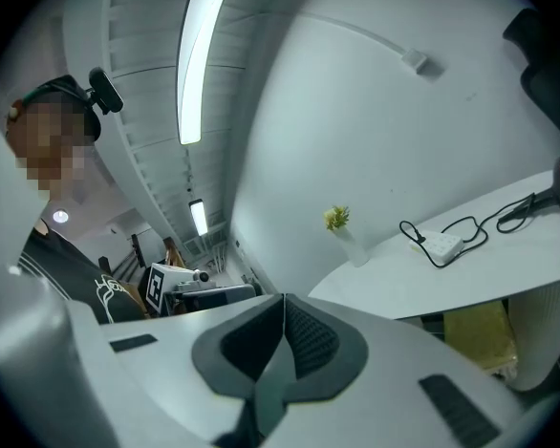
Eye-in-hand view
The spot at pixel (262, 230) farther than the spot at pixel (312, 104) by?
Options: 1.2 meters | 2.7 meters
1.2 meters
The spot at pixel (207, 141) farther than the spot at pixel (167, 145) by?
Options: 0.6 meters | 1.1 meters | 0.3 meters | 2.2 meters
0.3 meters
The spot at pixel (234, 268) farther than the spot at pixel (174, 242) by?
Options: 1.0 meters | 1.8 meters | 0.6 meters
1.8 meters
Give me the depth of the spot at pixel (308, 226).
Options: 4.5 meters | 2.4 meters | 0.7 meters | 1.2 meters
1.2 meters
